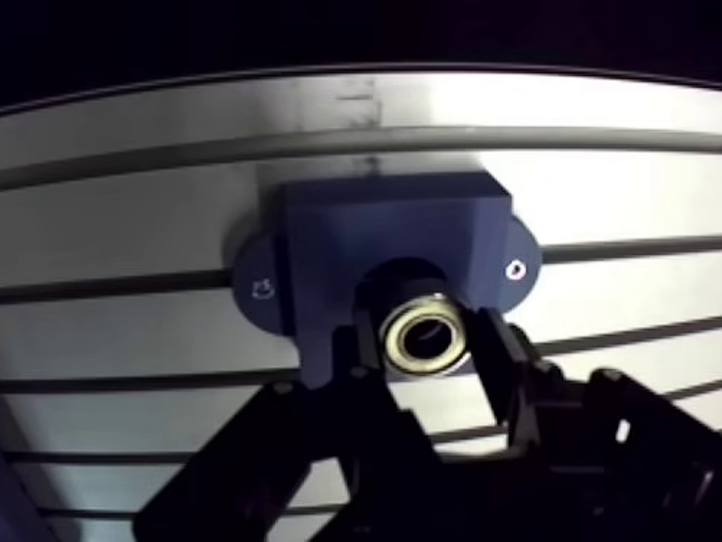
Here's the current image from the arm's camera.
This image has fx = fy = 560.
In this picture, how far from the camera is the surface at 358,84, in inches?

Approx. 7.0 in

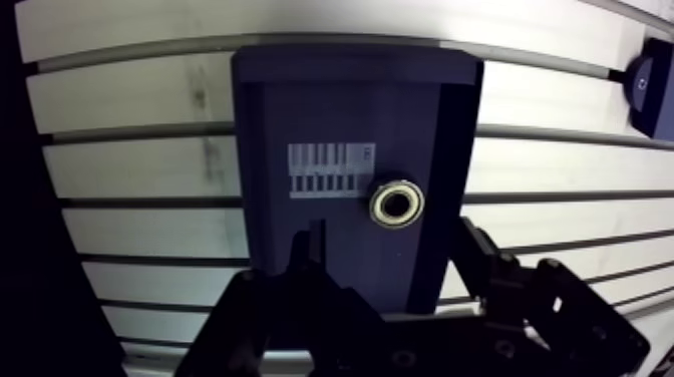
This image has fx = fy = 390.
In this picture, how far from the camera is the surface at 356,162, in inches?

Approx. 8.9 in

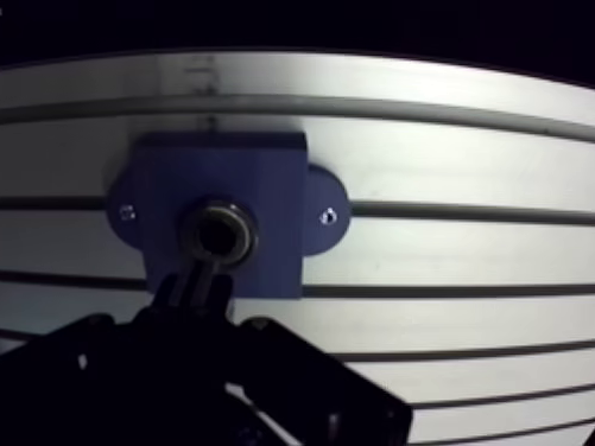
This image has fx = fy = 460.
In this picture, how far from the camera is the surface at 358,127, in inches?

Approx. 8.0 in

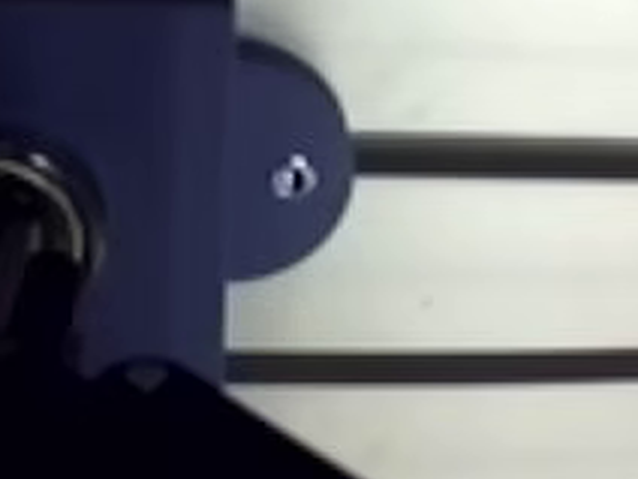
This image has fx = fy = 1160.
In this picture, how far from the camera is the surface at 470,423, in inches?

Approx. 9.9 in

